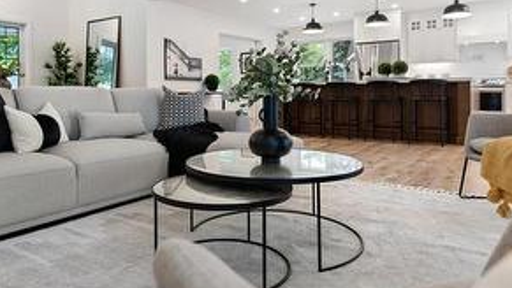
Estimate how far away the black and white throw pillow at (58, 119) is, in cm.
295.9
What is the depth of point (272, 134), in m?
2.21
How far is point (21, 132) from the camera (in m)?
2.59
